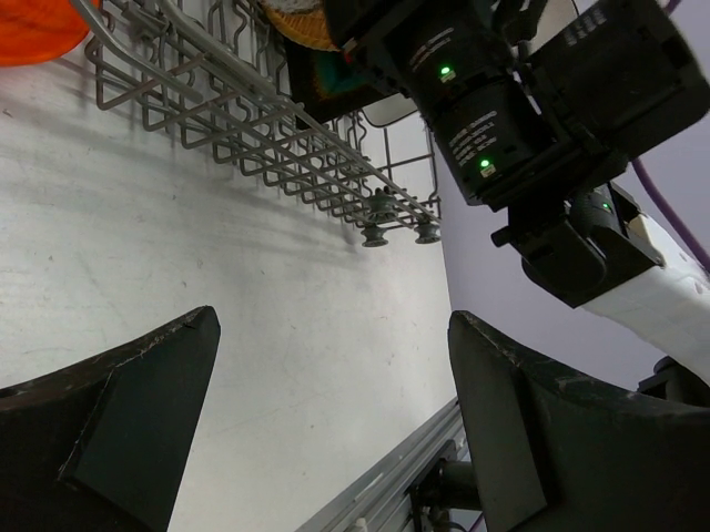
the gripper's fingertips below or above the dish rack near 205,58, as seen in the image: below
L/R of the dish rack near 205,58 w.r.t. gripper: left
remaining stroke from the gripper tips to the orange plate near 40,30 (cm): 12.2
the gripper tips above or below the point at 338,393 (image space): above
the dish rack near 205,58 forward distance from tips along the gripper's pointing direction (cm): 11.2
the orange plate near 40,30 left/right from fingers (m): 0.132 to the left
